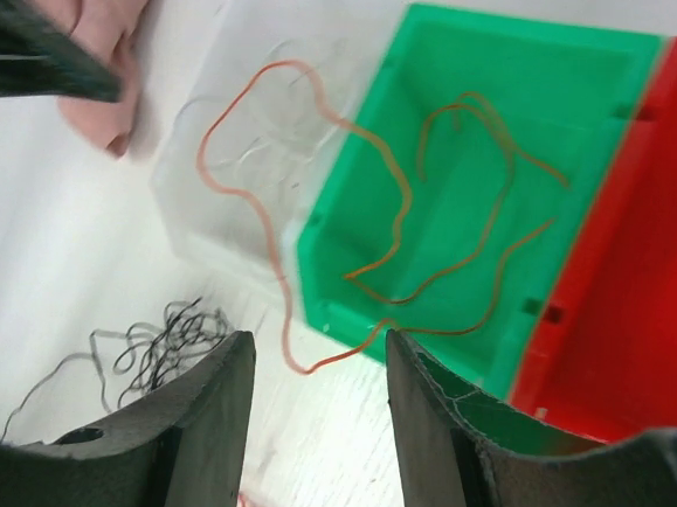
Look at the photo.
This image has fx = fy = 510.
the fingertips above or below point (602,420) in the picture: above
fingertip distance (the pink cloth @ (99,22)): 16.9 in
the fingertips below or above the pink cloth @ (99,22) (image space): below
